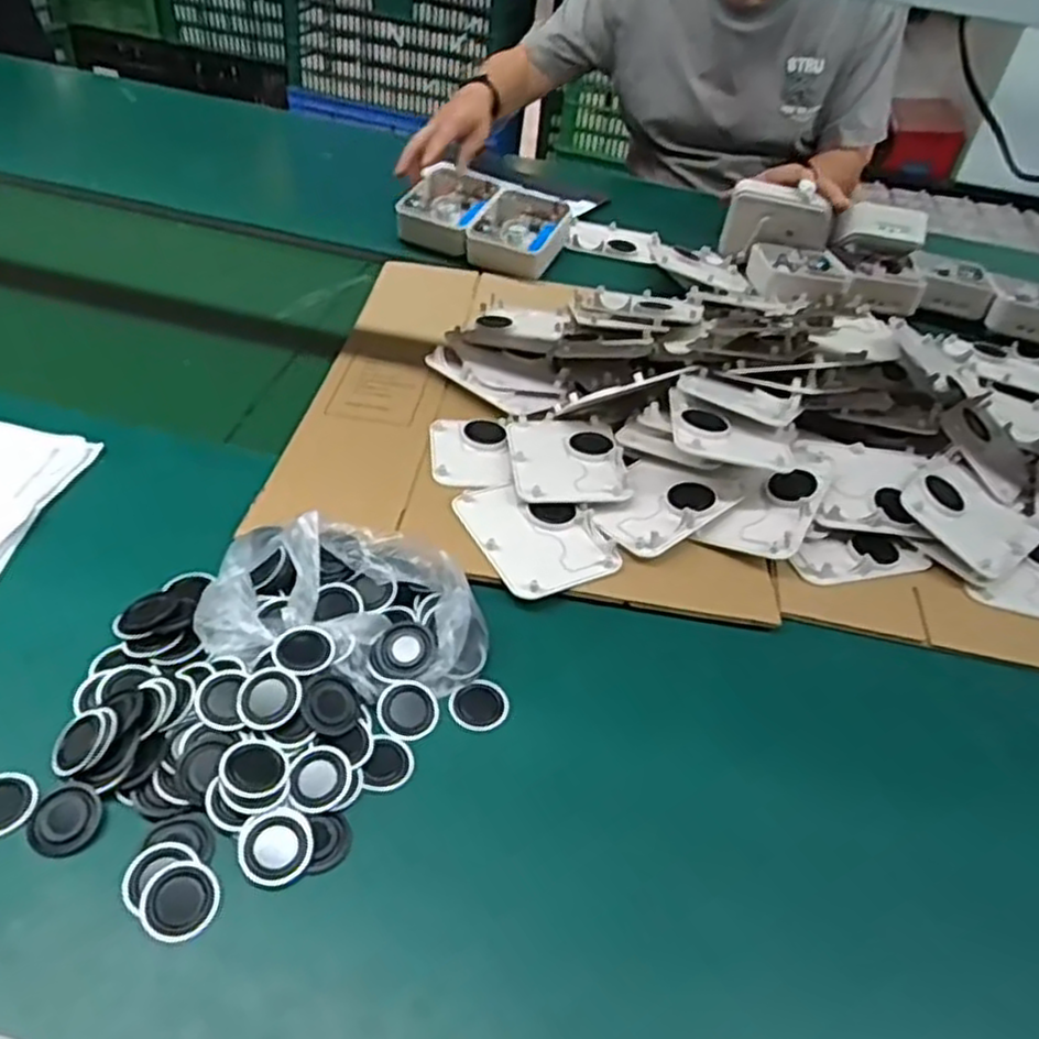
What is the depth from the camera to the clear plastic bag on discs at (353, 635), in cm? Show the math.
Opposite edges: (207, 586), (485, 664)
Actual size across the line of sight ~ 19.7 cm
Size in the image = sqrt((485 - 207)**2 + (664 - 586)**2) = 289 px
Focal length ~ 830 px
Distance = focal length * actual size / size in the image = 830 * 19.7 / 289 = 56.6 cm
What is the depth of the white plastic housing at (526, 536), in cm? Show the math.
Opposite edges: (452, 502), (621, 565)
Actual size across the line of sight ~ 14.4 cm
Size in the image = sqrt((621 - 452)**2 + (565 - 502)**2) = 180 px
Distance = focal length * actual size / size in the image = 830 * 14.4 / 180 = 66.4 cm
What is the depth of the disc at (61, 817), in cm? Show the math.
Opposite edges: (28, 821), (103, 821)
Actual size across the line of sight ~ 4.2 cm
Size in the image = 103 - 28 = 75 px
Distance = focal length * actual size / size in the image = 830 * 4.2 / 75 = 46.5 cm
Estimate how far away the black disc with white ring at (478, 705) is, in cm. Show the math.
Opposite edges: (447, 705), (509, 705)
Actual size across the line of sight ~ 4.1 cm
Size in the image = 509 - 447 = 62 px
Distance = focal length * actual size / size in the image = 830 * 4.1 / 62 = 54.9 cm
